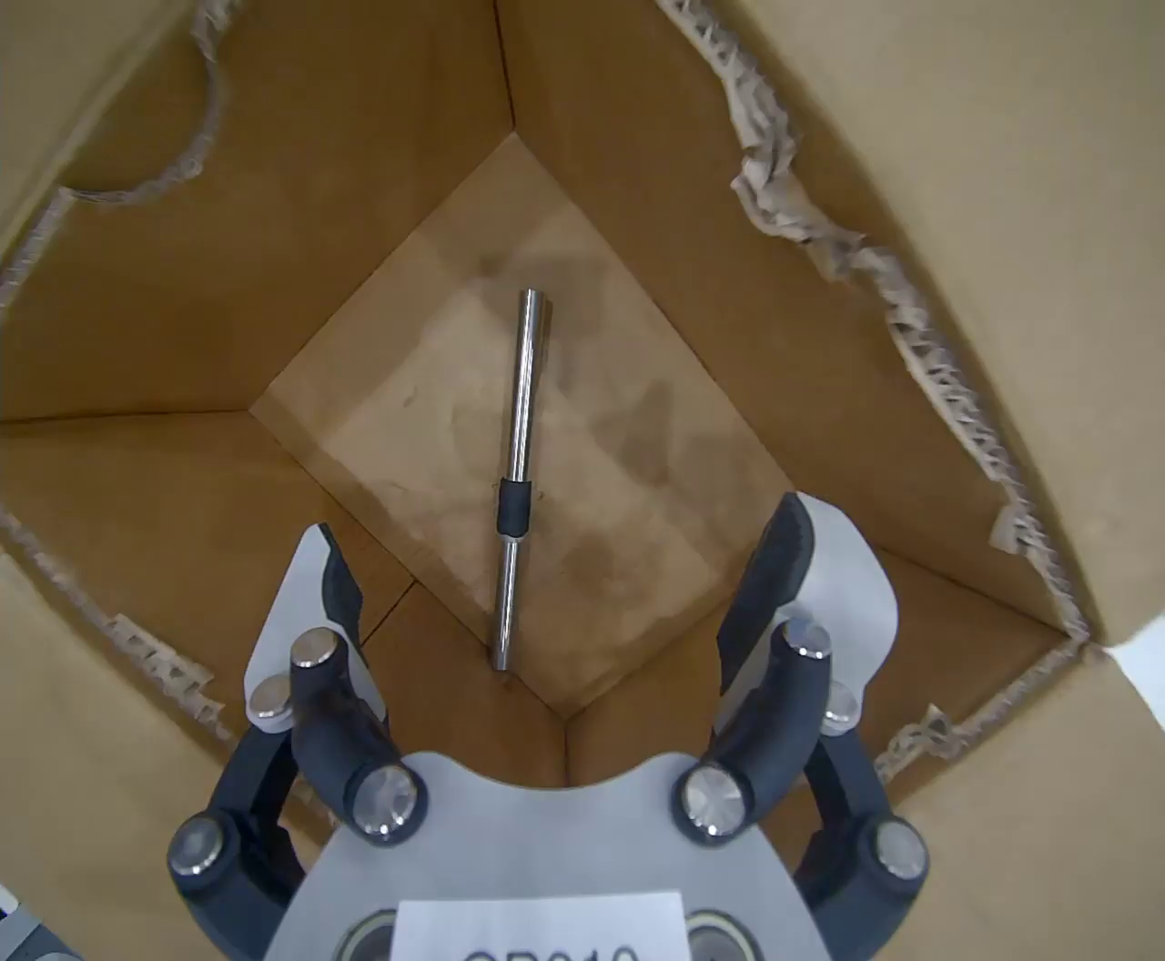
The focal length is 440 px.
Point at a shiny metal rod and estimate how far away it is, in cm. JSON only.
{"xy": [531, 308], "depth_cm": 23.3}
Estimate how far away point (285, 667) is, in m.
0.083
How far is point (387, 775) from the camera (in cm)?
5.8
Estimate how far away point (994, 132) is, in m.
0.090
